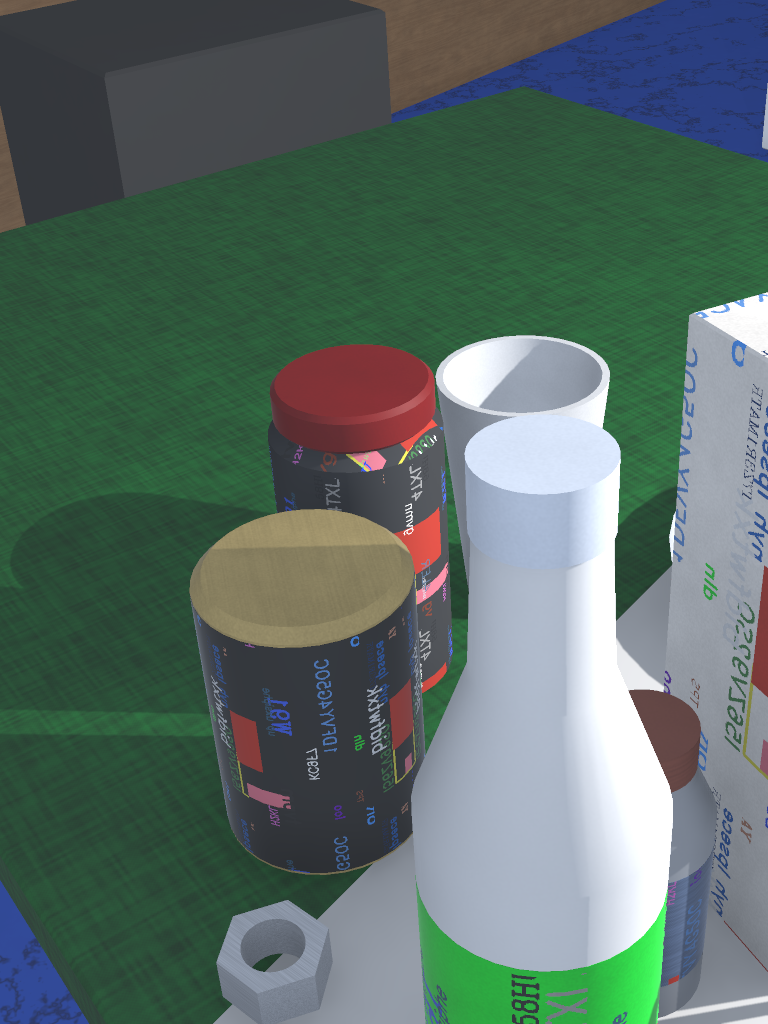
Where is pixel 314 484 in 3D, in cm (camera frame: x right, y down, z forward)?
(-2.5, -1.0, 49.2)

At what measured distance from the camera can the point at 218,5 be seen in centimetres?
159.9

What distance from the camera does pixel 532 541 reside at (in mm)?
259

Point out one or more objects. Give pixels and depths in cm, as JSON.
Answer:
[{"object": "bottle", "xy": [541, 758], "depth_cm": 28.4}, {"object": "can", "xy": [313, 686], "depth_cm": 42.9}]

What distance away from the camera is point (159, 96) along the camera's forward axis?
1.425m

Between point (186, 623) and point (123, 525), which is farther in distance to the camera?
point (123, 525)

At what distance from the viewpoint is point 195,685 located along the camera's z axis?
0.572 meters

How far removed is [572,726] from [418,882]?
0.217ft

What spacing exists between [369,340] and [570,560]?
0.584 m

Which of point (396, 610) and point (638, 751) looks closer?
point (638, 751)

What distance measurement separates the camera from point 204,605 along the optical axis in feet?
1.431

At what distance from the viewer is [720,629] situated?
40.4cm

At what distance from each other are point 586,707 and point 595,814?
0.95 inches

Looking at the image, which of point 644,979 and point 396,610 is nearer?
point 644,979

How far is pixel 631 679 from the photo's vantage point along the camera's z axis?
1.831 ft

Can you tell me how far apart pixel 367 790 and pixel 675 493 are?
0.278m

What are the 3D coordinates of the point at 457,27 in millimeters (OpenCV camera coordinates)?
(233, -1537, 4352)

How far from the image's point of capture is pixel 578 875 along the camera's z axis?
0.952 ft
